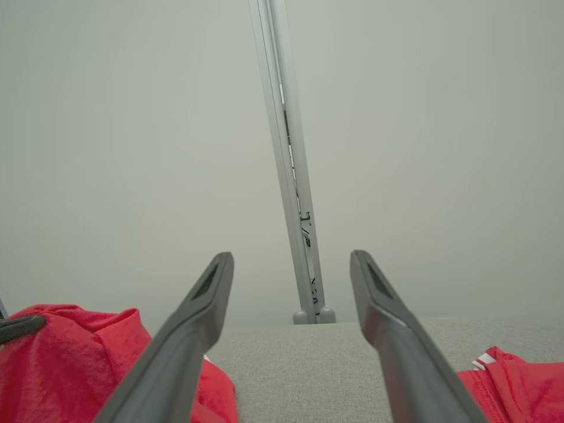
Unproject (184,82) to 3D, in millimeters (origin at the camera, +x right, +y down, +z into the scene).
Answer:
(-221, -291, 679)

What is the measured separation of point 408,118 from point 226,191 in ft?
1.44

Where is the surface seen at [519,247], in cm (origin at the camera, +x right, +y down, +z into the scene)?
(53.3, 7.9, 62.1)

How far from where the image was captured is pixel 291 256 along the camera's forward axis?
2.361ft

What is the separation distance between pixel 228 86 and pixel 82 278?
67.2 centimetres

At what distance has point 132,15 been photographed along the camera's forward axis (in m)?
0.67

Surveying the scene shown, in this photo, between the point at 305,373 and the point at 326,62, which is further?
the point at 326,62

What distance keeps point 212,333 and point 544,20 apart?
0.80 meters

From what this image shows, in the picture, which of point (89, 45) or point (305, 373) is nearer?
point (305, 373)

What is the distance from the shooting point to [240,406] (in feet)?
0.97

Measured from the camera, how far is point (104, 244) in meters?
0.79

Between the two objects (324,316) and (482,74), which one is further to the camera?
(324,316)

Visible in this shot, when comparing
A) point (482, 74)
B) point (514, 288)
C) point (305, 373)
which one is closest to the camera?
point (305, 373)

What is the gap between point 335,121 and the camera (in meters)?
0.65

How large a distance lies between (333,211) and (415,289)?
0.28 metres

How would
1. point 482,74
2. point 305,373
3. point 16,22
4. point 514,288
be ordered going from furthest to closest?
point 16,22 → point 514,288 → point 482,74 → point 305,373

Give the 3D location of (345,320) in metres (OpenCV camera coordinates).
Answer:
(0.166, 0.285, 0.731)

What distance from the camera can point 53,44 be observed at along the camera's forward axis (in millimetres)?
704

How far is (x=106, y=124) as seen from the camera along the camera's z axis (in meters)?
0.72

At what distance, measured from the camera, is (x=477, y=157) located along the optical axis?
0.61 metres

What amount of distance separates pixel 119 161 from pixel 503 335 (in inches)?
33.33

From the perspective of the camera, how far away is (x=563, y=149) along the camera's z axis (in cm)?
57.2

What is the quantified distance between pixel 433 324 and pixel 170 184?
2.098 ft
